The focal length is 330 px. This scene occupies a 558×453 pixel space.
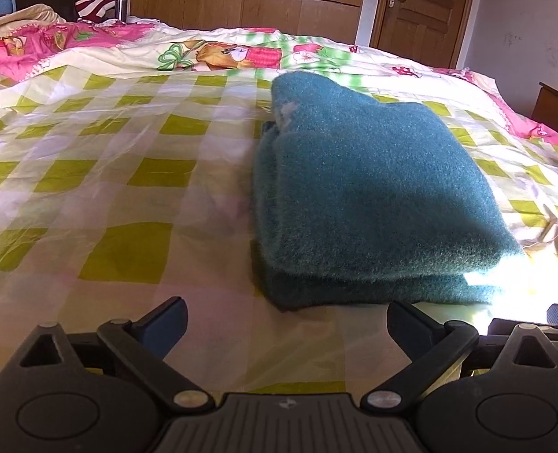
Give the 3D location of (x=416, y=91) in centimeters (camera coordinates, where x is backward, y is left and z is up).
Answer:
(-61.4, -29.1, 28.7)

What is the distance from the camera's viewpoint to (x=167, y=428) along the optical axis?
0.169 feet

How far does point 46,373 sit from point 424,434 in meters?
0.082

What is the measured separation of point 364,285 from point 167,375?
13.7 centimetres

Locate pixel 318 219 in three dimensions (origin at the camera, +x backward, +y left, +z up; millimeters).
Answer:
(-165, -20, 4)

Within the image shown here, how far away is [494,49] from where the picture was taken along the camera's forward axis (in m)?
2.021

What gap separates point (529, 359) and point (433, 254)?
105 millimetres

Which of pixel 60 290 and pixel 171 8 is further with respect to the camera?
pixel 171 8

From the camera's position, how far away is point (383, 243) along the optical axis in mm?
170

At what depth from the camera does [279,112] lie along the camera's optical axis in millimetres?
264

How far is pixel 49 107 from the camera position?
40.7 cm

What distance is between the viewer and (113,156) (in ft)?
0.962

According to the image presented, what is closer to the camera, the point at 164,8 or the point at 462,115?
the point at 462,115

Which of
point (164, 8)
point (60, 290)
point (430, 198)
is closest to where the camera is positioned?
point (60, 290)

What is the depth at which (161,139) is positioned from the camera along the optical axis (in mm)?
329

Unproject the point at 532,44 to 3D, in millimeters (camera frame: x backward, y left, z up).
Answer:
(-1555, -1818, 1319)

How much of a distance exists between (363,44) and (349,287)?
2.851m

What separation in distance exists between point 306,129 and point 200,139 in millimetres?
158

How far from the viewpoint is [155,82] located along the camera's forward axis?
505mm

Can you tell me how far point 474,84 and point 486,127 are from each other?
785mm

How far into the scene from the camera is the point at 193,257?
196 millimetres

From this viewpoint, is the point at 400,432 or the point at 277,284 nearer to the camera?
the point at 400,432

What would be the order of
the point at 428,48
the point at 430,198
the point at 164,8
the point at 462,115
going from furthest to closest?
the point at 428,48 > the point at 164,8 > the point at 462,115 > the point at 430,198
